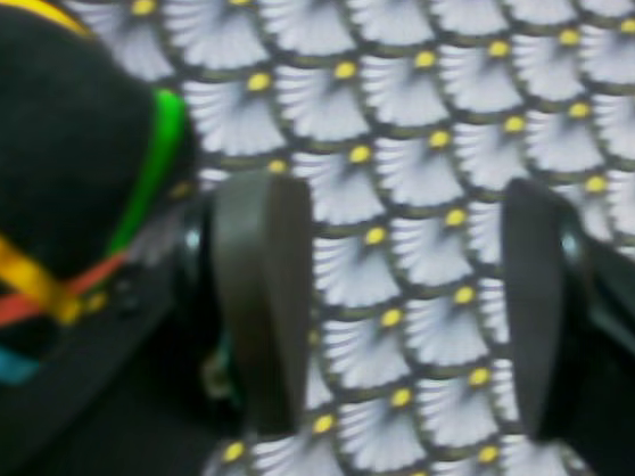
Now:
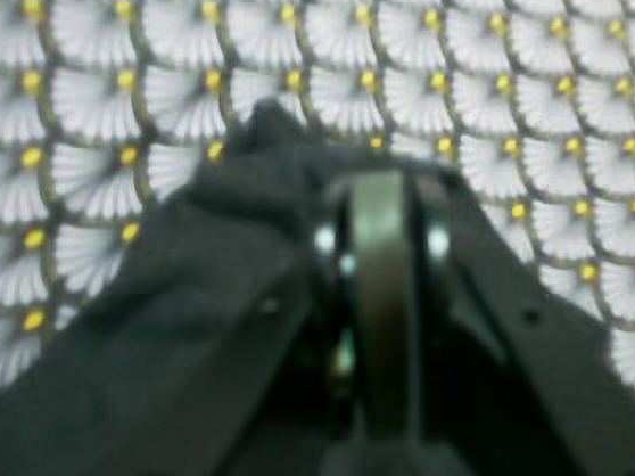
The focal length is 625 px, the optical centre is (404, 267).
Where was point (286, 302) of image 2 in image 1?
on the gripper
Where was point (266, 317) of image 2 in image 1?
on the gripper
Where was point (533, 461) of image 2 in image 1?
on the gripper
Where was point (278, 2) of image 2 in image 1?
out of view
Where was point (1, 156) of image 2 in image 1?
out of view
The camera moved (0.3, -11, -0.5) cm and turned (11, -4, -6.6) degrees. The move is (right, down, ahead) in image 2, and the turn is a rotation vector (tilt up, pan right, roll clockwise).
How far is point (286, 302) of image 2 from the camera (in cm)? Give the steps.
In image 1: it moves with the camera, so can't triangulate
Estimated depth ≈ 9.0 cm
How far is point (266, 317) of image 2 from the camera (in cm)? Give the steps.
In image 1: it moves with the camera, so can't triangulate
Estimated depth ≈ 8.7 cm
